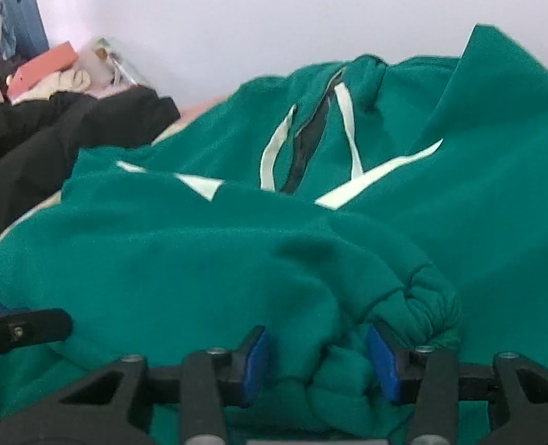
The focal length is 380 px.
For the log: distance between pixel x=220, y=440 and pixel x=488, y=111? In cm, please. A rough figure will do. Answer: 29 cm
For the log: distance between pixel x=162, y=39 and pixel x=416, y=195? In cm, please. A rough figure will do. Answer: 169 cm
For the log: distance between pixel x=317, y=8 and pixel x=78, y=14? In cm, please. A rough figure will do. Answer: 132 cm
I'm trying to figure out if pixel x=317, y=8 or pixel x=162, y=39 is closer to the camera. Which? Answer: pixel x=317, y=8
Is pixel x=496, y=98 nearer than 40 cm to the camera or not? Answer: yes
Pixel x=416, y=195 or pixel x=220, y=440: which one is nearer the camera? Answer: pixel x=220, y=440
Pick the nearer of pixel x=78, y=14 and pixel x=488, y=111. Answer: pixel x=488, y=111
